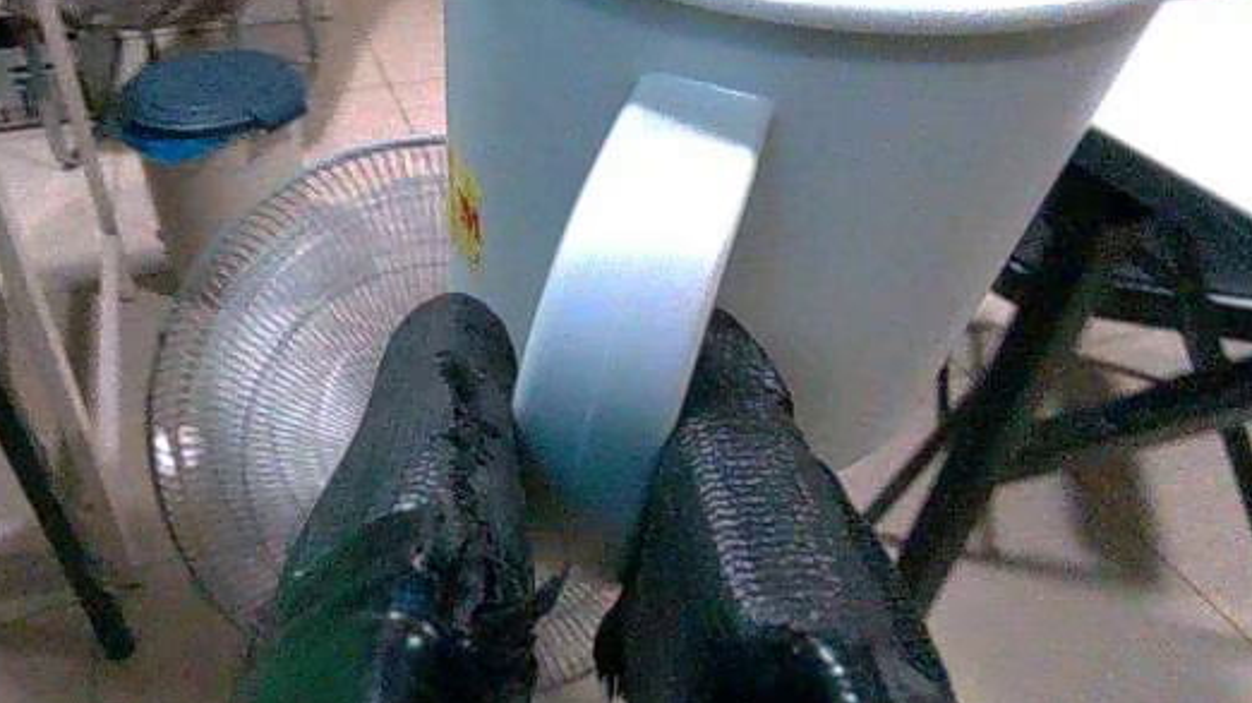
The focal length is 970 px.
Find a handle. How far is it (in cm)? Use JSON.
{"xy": [612, 349], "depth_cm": 6.7}
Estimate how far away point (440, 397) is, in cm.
7.4
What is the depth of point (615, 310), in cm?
6.6
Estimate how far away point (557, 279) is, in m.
0.068
